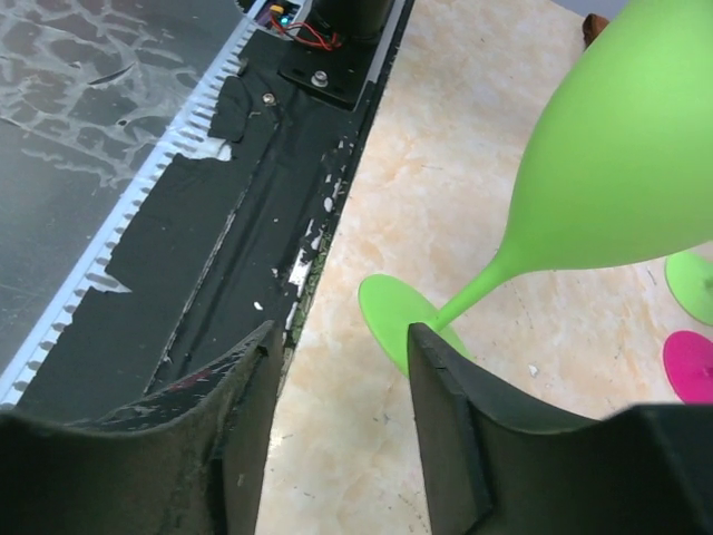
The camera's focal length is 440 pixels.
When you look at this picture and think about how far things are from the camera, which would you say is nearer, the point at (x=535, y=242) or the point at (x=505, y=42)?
the point at (x=535, y=242)
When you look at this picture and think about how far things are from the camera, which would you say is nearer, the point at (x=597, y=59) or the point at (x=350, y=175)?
the point at (x=597, y=59)
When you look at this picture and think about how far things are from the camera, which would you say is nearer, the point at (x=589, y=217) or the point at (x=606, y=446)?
the point at (x=606, y=446)
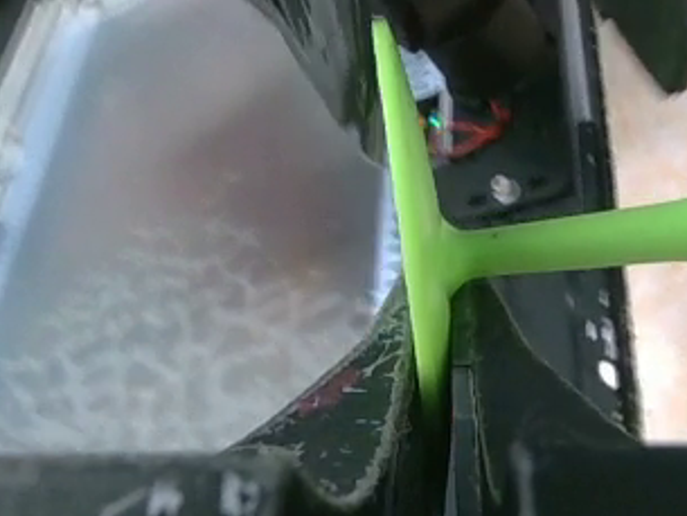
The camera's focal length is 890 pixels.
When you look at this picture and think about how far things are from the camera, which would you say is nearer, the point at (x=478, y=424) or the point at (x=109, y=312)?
the point at (x=478, y=424)
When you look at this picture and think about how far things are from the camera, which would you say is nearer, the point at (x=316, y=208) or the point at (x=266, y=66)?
the point at (x=316, y=208)
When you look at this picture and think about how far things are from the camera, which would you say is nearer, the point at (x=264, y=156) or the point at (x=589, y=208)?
the point at (x=589, y=208)
